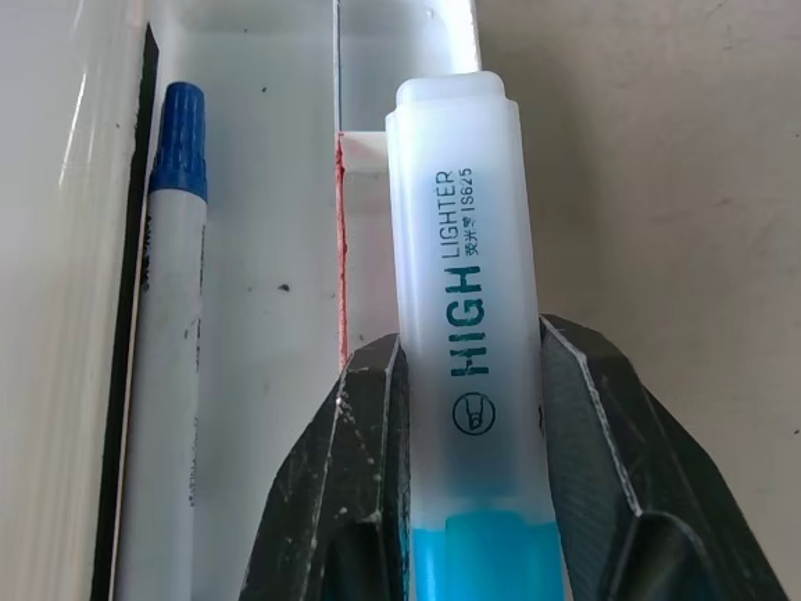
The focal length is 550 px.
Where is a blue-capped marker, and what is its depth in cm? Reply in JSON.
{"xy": [165, 374], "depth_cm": 10.7}
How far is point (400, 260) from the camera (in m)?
0.10
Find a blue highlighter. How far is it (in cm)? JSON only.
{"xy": [456, 264], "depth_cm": 9.8}
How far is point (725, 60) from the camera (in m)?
0.16
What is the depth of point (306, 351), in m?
0.11
